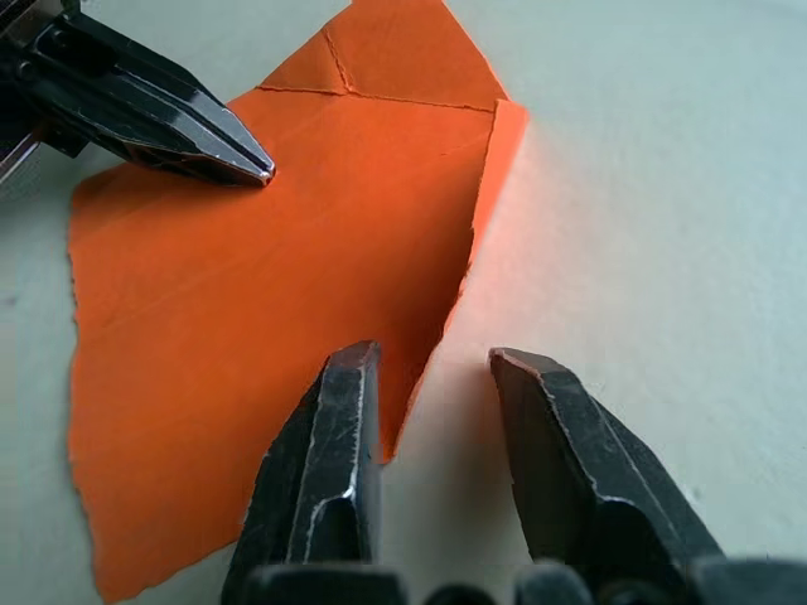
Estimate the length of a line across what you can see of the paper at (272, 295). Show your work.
Real span ≈ 14.2 cm
Edge pixels: (70, 431), (522, 130)
Span in pixels = √((522 − 70)² + (431 − 130)²) = 543 px
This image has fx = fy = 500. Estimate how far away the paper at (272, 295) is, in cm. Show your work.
Distance from the camera = focal length × real span / span in pixels = 500 × 14.2 / 543 = 13.1 cm
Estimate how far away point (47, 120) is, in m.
0.151
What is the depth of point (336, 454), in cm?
6.5
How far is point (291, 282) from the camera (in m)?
0.130
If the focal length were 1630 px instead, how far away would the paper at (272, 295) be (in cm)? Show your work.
Distance from the camera = focal length × real span / span in pixels = 1630 × 14.2 / 543 = 42.6 cm
